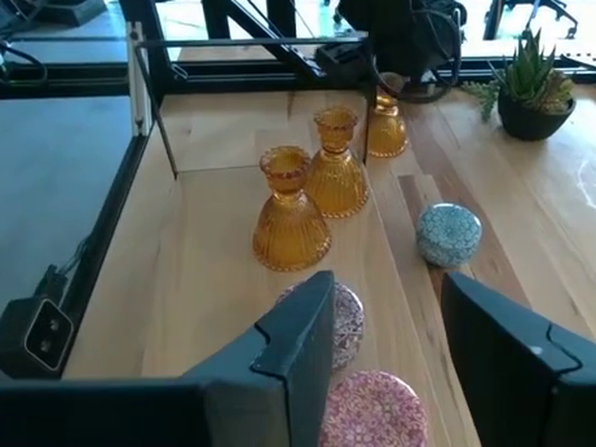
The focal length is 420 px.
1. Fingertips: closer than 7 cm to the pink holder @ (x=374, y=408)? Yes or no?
no
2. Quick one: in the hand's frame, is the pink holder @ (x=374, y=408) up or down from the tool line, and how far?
13.2 cm down
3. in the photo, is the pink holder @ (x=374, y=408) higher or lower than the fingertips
lower
